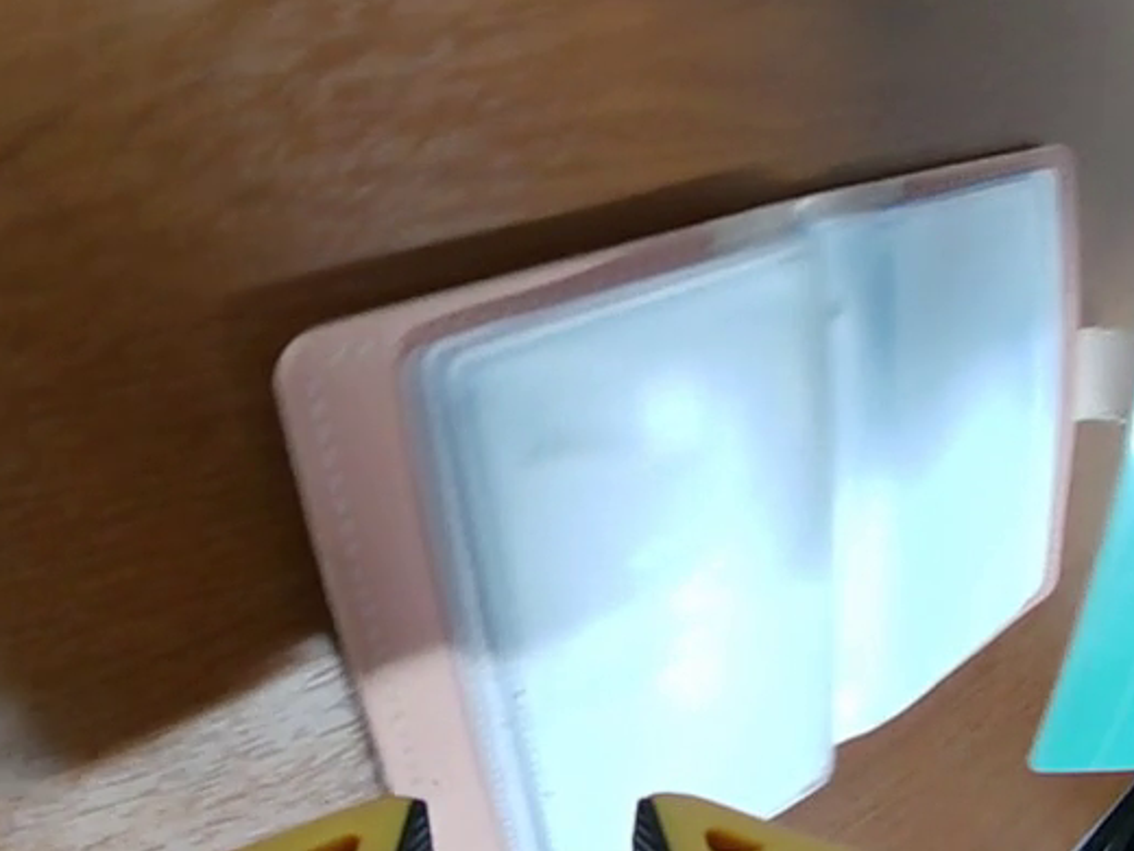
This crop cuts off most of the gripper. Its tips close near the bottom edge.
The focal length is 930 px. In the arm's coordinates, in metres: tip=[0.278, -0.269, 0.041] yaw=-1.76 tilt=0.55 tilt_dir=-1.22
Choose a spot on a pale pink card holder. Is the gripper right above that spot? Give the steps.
Pale pink card holder: pixel (380, 594)
Spot straight below the gripper: (467, 698)
Error right in the picture ≈ -0.010 m
Error up in the picture ≈ 0.016 m
Picture right, in the arm's axes = (cos(yaw), sin(yaw)) = (cos(-1.76), sin(-1.76)) = (-0.188, -0.982)
Picture up, in the arm's axes = (-sin(yaw), cos(yaw)) = (0.982, -0.188)
Move = error right · picture right + error up · picture up = -0.010 · (-0.188, -0.982) + 0.016 · (0.982, -0.188) = (0.018, 0.007) m
New position = tip + move = (0.278, -0.269) + (0.018, 0.007) = (0.296, -0.262) m
Distance to move = √(0.018² + 0.007²) = 0.019 m
Lined up (within 0.02 m)? 0.019 < 0.02, so yes
